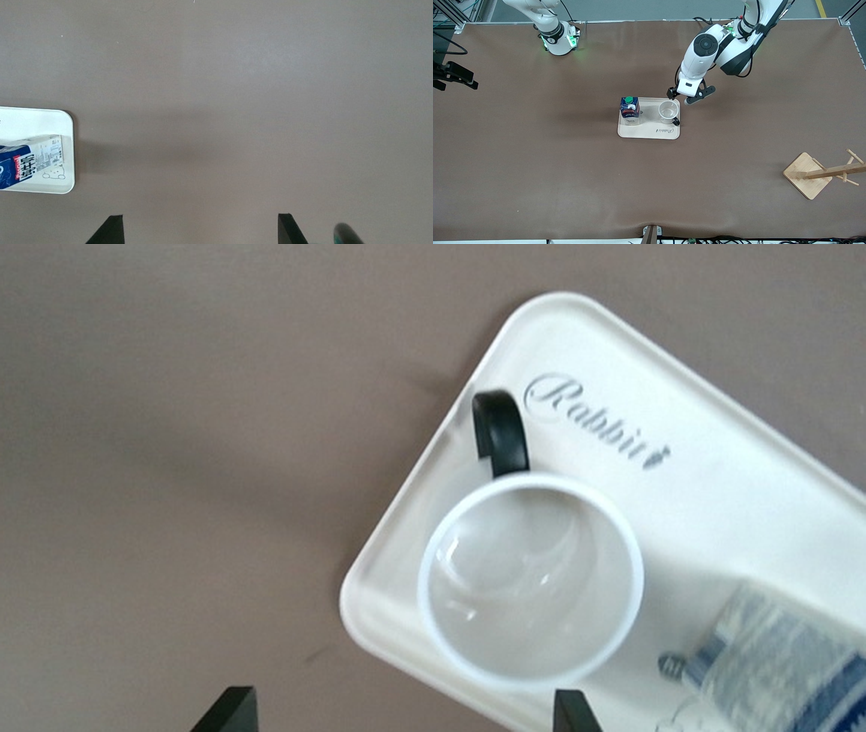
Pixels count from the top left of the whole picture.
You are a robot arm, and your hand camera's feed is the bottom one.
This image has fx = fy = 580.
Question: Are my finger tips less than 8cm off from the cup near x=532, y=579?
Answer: No

